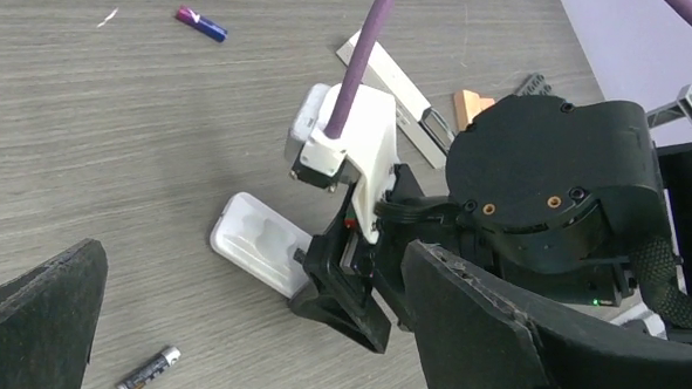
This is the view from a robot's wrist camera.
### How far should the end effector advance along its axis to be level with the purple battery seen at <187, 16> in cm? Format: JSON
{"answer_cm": 28.5}

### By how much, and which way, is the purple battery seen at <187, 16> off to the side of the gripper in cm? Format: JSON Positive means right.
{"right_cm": -6.4}

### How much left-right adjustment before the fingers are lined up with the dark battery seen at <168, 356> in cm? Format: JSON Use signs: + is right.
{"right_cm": -6.3}

